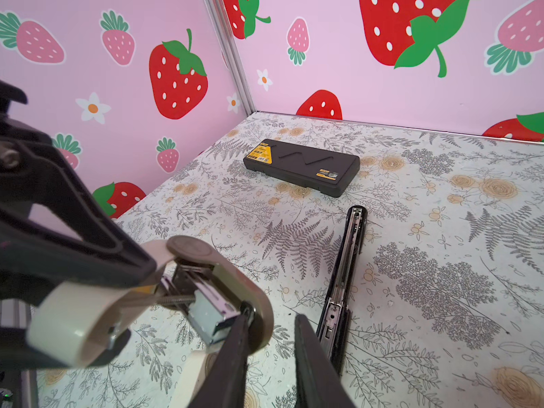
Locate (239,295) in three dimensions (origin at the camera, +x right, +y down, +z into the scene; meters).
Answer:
(-0.015, 0.039, 0.106)

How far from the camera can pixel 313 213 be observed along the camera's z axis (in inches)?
15.54

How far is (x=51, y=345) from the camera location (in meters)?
0.064

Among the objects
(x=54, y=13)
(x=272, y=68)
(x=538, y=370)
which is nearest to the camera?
(x=538, y=370)

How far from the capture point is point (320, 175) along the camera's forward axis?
1.364ft

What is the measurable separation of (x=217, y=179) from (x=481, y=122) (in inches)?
21.30

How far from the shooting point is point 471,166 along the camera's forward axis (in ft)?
1.206

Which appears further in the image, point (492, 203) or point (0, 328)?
point (492, 203)

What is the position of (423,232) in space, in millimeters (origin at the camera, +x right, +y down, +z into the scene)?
(208, 36, 316)

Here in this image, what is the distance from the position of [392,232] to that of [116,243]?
33.6 centimetres

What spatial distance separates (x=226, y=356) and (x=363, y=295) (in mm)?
253

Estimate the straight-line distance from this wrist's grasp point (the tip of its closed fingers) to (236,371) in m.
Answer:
0.028

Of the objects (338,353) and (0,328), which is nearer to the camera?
(0,328)

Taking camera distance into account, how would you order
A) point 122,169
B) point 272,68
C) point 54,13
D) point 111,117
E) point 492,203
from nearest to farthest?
1. point 492,203
2. point 54,13
3. point 111,117
4. point 122,169
5. point 272,68

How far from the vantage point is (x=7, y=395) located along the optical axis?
1.012 feet

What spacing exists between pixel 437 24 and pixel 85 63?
2.268 ft

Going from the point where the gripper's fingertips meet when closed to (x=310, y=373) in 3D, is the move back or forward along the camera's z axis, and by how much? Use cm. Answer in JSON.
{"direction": "back", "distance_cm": 3.0}

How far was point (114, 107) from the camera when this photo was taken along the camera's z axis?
1.788ft

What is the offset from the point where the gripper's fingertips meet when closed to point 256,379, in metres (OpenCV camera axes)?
(-0.015, 0.133, 0.161)

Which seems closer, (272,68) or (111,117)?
(111,117)

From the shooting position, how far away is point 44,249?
0.213 feet

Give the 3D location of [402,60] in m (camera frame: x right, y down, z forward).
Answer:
(0.255, -0.262, 0.441)

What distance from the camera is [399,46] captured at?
0.431 meters

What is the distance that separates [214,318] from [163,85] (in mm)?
671

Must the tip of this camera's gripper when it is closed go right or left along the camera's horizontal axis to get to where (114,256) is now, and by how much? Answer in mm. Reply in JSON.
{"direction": "left", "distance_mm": 53}

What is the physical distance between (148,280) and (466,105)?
1.835ft

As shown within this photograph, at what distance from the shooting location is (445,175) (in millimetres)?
369
